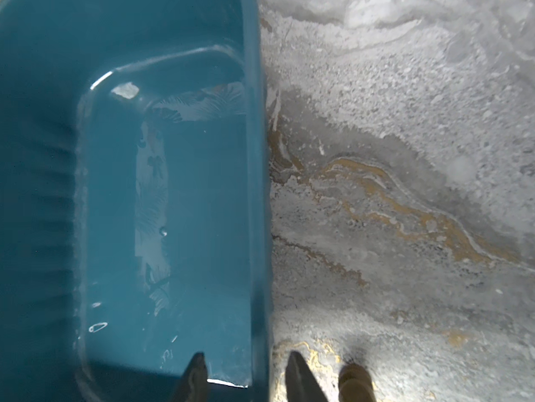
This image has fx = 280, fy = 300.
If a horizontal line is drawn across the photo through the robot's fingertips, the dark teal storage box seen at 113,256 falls above it.
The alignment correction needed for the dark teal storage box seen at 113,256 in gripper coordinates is 9.2 cm to the left and 2.5 cm down.
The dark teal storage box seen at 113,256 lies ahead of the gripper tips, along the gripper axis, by 9.3 cm.
